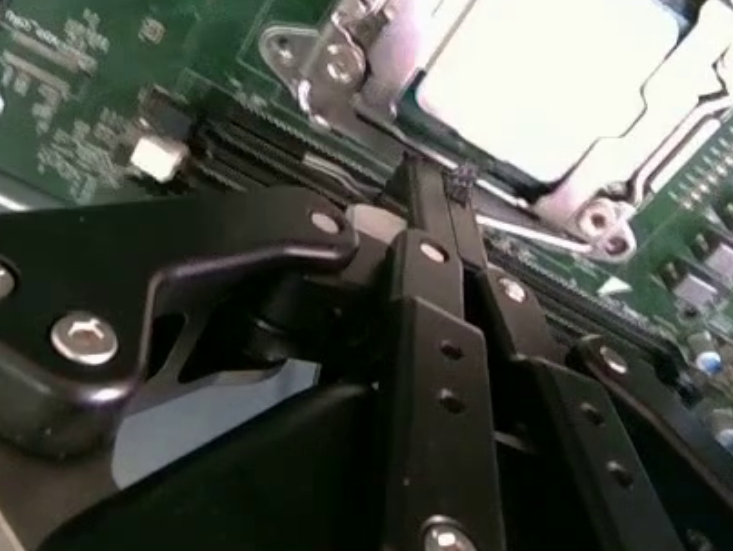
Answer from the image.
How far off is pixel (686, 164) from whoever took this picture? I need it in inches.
Maybe 6.5 inches.
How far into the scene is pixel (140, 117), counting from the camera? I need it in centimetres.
The camera is 16.3 centimetres from pixel (140, 117).
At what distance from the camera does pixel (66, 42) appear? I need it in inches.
I'd say 6.1 inches.
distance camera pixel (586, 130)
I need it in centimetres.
That's 15.4 centimetres.
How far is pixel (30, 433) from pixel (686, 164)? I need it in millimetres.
About 150 millimetres.
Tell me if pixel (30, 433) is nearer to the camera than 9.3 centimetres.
yep
